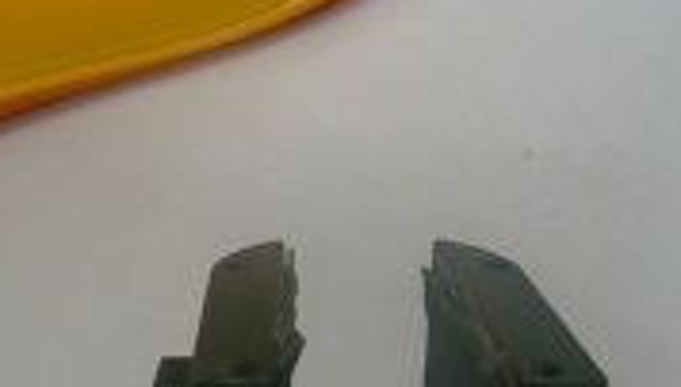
Range to the surface at (112, 277)? Answer in inches. -> 6.3
Range to the surface at (59, 97)? Answer in inches. -> 7.6
Range to the surface at (606, 350)? Answer in inches. -> 5.6
Range to the surface at (503, 51)? Answer in inches. -> 7.4
Range to the surface at (296, 136)? Answer in inches. -> 7.1
